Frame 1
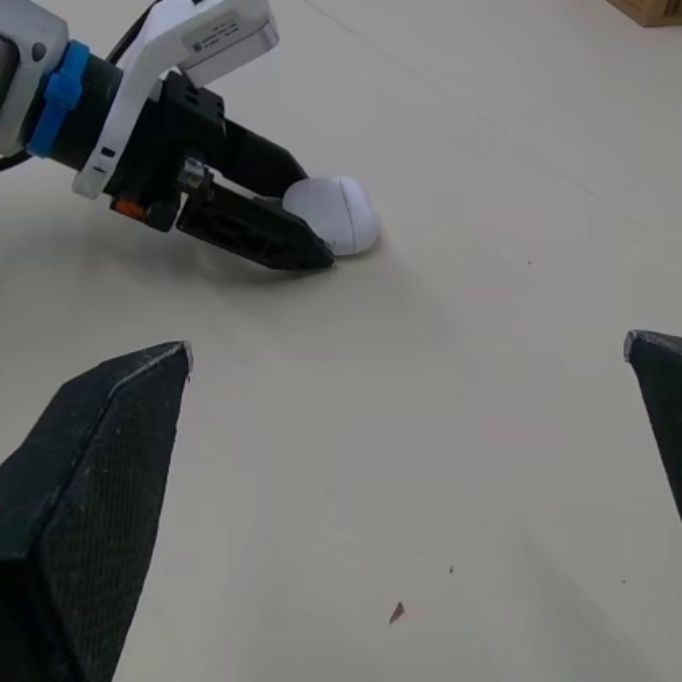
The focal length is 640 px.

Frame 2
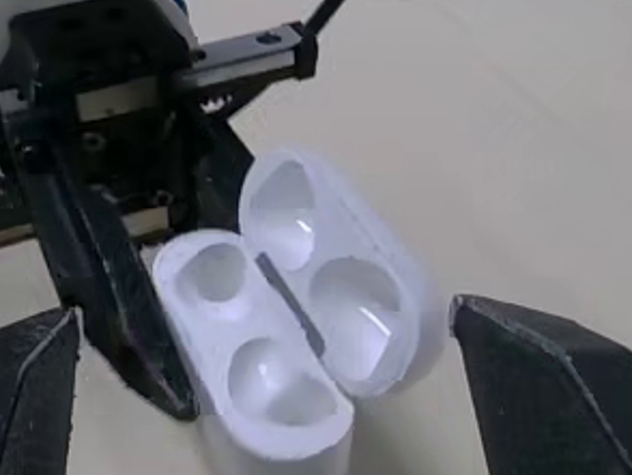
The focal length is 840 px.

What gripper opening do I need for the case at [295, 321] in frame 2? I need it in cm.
That'd be about 4.0 centimetres.
